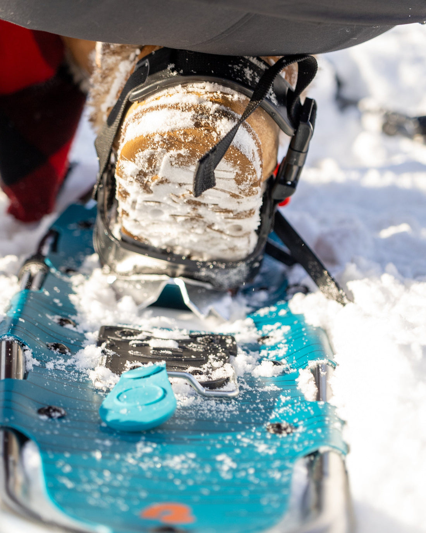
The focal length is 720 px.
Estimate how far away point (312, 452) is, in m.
0.409
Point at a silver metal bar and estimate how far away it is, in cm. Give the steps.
Pixel: (205, 390)
Edge pixels: (167, 375), (238, 393)
Size in pixels = sqrt((238 - 167)**2 + (393 - 375)**2) = 73 px
True size ~ 4.6 cm
Depth = focal length * true size / size in pixels = 720 * 4.6 / 73 = 45.4 cm
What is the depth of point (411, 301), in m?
0.520
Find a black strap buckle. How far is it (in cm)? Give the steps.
Pixel: (295, 153)
Edge pixels: (278, 201), (313, 100)
Size in pixels = sqrt((313 - 278)**2 + (201 - 100)**2) = 107 px
True size ~ 7.5 cm
Depth = focal length * true size / size in pixels = 720 * 7.5 / 107 = 50.5 cm
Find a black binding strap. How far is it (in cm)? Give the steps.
Pixel: (253, 103)
Edge pixels: (193, 193), (311, 55)
Size in pixels = sqrt((311 - 193)**2 + (193 - 55)**2) = 182 px
True size ~ 11.4 cm
Depth = focal length * true size / size in pixels = 720 * 11.4 / 182 = 45.1 cm
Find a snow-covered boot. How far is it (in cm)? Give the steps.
Pixel: (196, 165)
Edge pixels: (155, 299), (215, 56)
Size in pixels = sqrt((215 - 155)**2 + (299 - 56)**2) = 250 px
True size ~ 17.0 cm
Depth = focal length * true size / size in pixels = 720 * 17.0 / 250 = 49.0 cm
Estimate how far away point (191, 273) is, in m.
0.534
